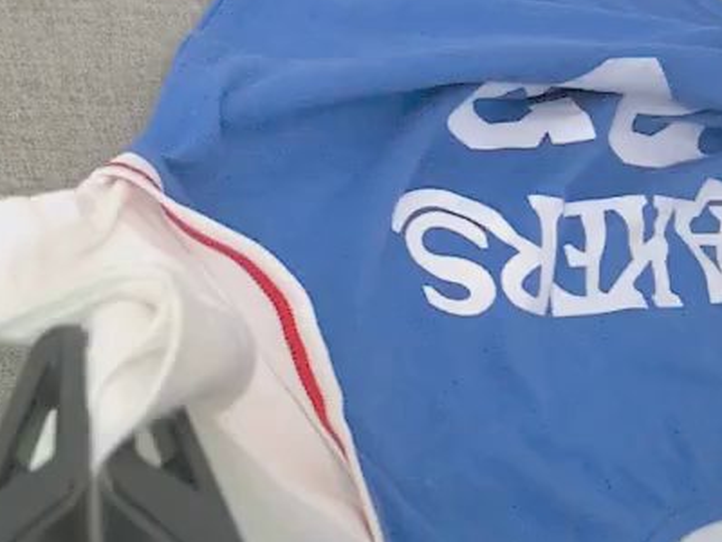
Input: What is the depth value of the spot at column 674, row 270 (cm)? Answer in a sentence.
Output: The camera is separated from the spot at column 674, row 270 by 31.7 cm.
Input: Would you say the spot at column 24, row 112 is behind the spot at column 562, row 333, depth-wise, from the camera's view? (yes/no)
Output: no
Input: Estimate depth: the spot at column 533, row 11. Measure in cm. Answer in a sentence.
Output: The spot at column 533, row 11 lies at roughly 32.8 cm from the camera.
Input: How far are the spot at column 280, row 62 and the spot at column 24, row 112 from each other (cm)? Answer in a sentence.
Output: The spot at column 24, row 112 lies at a distance from the spot at column 280, row 62 of about 8.0 cm.
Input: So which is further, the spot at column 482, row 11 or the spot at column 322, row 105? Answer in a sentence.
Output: From the camera's viewpoint, the farther of the spot at column 482, row 11 and the spot at column 322, row 105 is the spot at column 482, row 11.
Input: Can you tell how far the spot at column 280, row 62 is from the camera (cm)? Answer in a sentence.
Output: Looking through the camera, the spot at column 280, row 62 is about 26.9 cm away.
